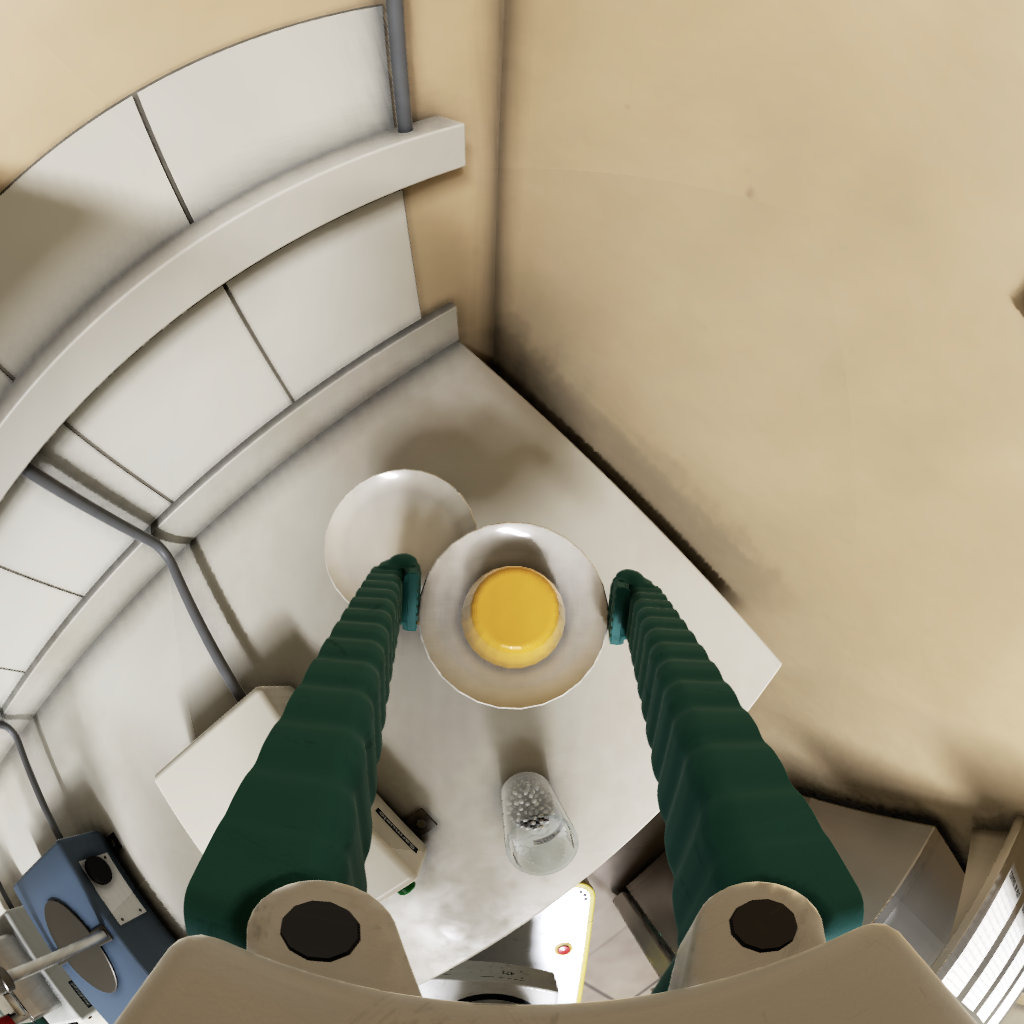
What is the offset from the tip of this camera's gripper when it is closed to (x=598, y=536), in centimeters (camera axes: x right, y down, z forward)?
(10.0, -3.0, 21.4)

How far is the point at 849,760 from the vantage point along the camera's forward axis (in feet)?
1.874

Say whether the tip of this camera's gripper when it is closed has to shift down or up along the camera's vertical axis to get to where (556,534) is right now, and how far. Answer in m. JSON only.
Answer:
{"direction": "up", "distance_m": 0.043}

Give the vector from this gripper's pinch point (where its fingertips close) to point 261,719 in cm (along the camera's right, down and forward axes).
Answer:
(-23.9, 13.7, 3.7)

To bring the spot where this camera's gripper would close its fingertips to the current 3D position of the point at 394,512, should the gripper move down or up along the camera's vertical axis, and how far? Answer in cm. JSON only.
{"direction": "up", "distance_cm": 5.9}

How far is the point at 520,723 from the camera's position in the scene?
1.415 ft

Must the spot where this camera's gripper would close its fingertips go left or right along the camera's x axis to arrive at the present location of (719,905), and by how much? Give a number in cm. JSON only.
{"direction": "right", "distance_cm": 2.4}

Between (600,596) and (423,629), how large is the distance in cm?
12.5

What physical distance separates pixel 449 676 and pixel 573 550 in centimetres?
12.4

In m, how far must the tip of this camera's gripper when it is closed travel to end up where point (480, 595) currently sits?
0.037

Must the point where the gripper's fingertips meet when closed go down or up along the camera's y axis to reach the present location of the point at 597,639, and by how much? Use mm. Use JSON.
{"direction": "down", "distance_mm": 29}

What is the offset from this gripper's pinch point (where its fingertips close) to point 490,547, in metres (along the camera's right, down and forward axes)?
(-0.018, -0.033, 0.019)

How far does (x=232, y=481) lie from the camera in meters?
0.474

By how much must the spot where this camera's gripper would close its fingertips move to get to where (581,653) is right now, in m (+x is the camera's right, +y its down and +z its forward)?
(0.046, 0.039, -0.008)

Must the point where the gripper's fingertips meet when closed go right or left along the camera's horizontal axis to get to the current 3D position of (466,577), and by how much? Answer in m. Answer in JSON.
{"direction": "left", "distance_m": 0.035}

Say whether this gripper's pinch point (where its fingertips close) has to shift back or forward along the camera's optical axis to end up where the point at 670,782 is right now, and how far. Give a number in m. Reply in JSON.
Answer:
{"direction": "back", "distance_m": 0.204}

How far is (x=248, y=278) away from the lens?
0.311 metres

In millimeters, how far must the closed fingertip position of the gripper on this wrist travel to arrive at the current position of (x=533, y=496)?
242

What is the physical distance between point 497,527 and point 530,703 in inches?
4.95

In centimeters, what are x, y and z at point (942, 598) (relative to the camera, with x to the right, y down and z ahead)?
(43.3, 8.7, 28.1)
